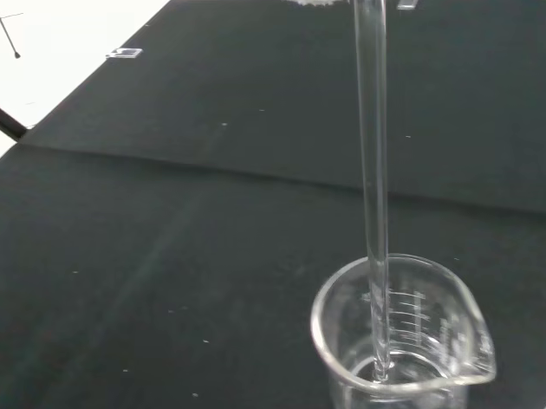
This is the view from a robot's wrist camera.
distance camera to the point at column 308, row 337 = 33 centimeters
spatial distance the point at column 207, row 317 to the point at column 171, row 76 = 34 centimeters
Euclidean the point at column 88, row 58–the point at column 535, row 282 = 235 centimeters
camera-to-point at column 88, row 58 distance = 235 centimeters
